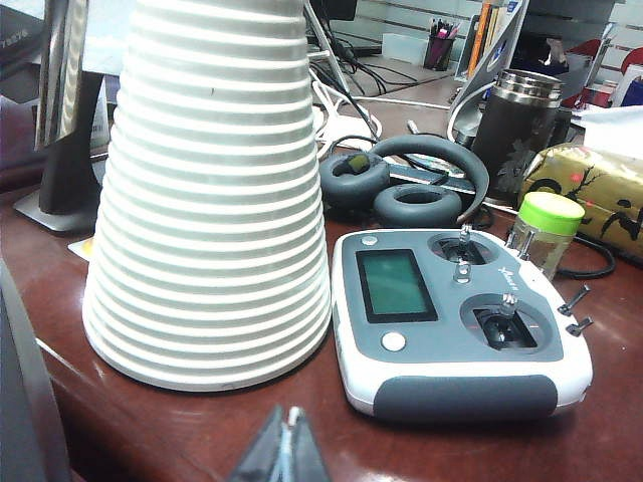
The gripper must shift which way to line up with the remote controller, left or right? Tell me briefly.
I'd say right.

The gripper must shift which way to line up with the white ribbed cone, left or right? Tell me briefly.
I'd say left.

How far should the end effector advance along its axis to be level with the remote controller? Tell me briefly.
That'd be 158 mm.

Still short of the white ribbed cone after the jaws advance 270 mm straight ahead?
Nope.

